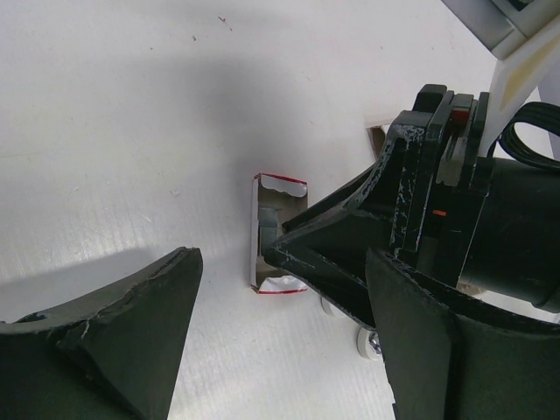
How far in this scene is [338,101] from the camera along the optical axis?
0.28 meters

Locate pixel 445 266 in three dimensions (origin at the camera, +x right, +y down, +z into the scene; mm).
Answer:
(62, 20, 128)

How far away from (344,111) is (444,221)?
0.600 ft

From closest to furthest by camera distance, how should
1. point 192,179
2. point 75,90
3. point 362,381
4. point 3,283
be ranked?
point 3,283
point 75,90
point 192,179
point 362,381

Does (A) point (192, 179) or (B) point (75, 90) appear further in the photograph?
(A) point (192, 179)

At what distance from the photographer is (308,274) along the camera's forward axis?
19.1cm

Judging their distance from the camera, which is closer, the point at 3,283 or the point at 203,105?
the point at 3,283

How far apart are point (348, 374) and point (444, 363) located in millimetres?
193

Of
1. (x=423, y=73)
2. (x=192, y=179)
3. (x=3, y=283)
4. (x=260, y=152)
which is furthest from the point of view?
(x=423, y=73)

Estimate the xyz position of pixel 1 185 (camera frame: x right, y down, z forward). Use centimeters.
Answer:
(-12.0, -1.2, 14.5)

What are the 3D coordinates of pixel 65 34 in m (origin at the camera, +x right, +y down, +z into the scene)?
(-0.106, -0.088, 0.167)

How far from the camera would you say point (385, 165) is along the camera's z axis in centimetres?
12.7

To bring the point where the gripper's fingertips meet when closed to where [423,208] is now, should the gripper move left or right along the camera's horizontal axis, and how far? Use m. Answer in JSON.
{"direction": "right", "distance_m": 0.051}

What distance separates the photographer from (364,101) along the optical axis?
0.979 ft

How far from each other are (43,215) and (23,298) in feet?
0.12

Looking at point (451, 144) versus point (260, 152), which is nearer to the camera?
point (451, 144)

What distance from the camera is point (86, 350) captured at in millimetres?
67

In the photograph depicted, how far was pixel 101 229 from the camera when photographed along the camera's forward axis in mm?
166

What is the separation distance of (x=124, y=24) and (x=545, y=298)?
0.23 metres

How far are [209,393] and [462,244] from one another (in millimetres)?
151

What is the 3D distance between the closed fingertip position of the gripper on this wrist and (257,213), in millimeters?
69

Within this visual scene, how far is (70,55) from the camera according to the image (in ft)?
0.55

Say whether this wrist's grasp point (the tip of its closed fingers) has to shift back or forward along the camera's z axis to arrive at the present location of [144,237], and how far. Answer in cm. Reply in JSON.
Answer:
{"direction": "forward", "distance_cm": 2.8}

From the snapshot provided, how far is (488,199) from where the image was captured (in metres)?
0.13

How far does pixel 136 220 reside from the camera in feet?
0.58

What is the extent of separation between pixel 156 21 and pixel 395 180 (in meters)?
0.16

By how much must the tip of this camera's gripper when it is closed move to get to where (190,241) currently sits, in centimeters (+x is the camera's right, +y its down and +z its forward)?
(-5.0, -0.3, 4.2)
